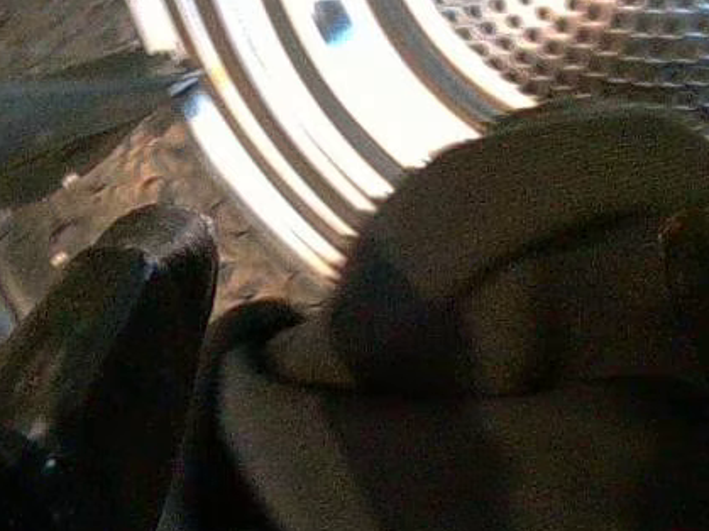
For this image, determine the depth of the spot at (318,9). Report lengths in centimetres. 41.2 cm or so.
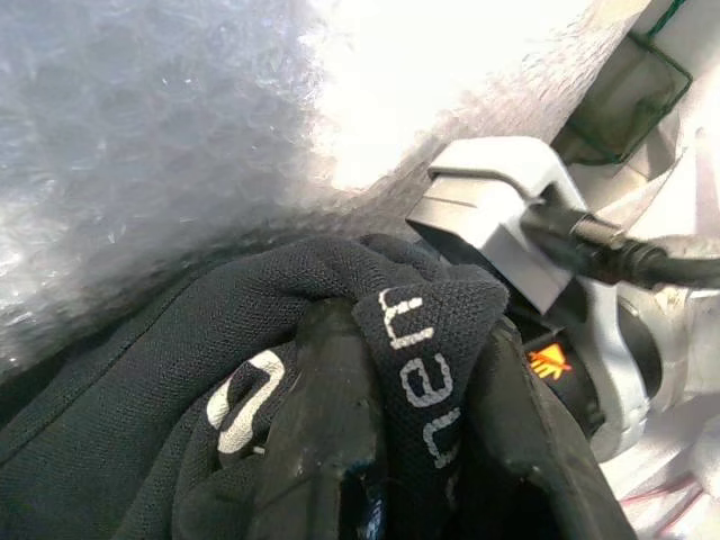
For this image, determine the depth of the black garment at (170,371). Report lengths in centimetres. 9.7 cm or so.
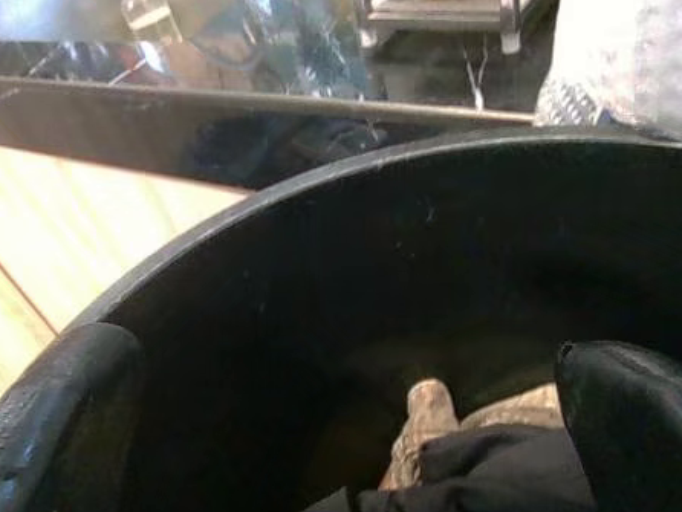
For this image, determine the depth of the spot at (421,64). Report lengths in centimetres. 42.9 cm or so.
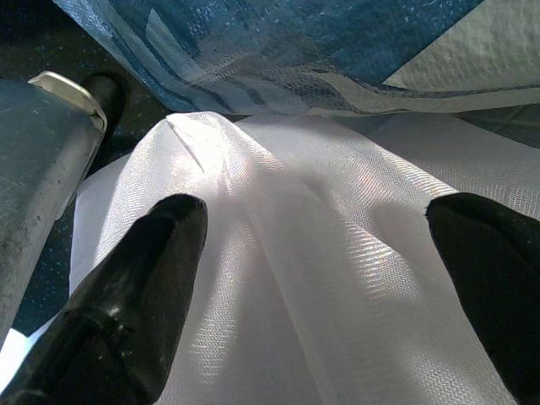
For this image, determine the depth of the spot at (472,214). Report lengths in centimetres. 8.2 cm or so.
